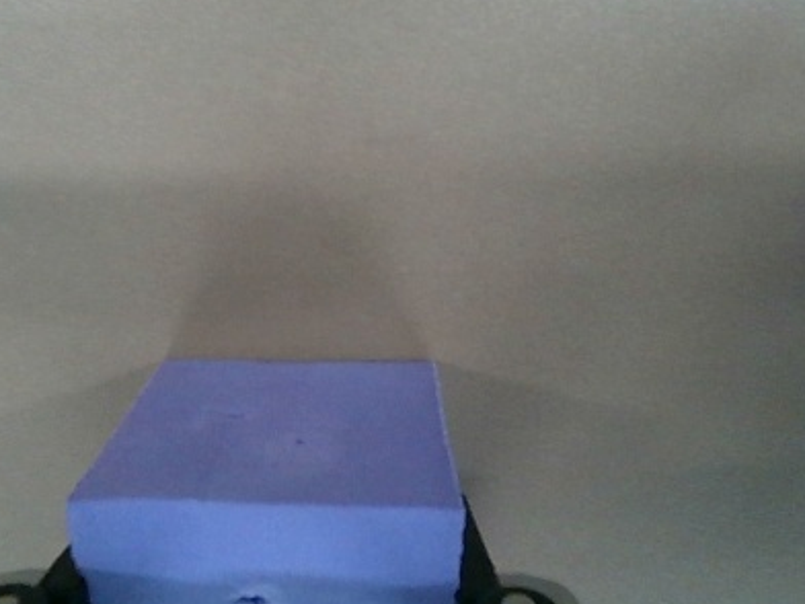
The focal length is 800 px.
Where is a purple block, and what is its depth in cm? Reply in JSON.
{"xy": [267, 520], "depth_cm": 11.4}
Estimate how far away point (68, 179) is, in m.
0.164
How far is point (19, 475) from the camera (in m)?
0.180
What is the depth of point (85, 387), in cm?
17.4
